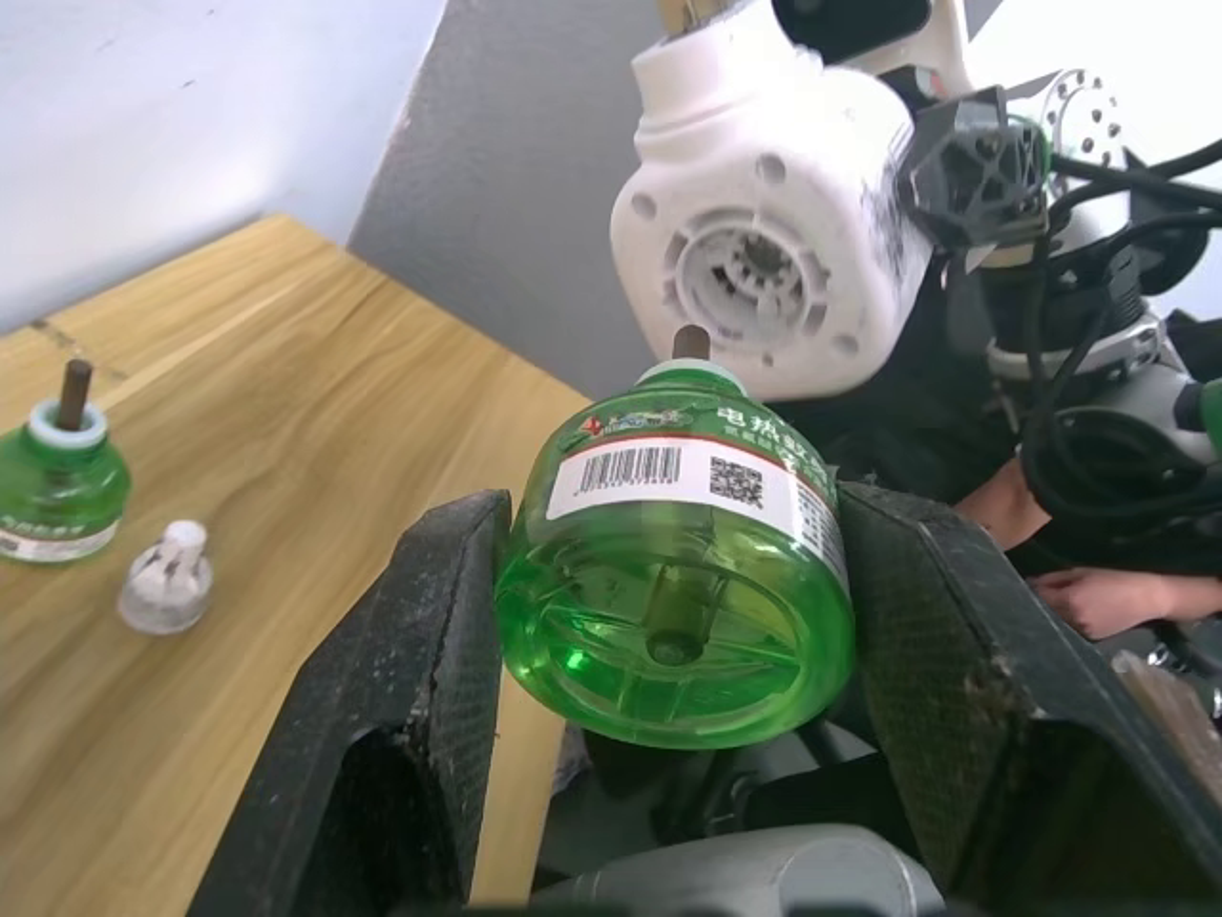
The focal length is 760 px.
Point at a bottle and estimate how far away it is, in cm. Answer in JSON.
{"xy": [673, 579], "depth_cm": 8.1}
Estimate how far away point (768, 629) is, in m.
0.09
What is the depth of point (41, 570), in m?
0.28
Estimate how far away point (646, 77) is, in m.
0.12
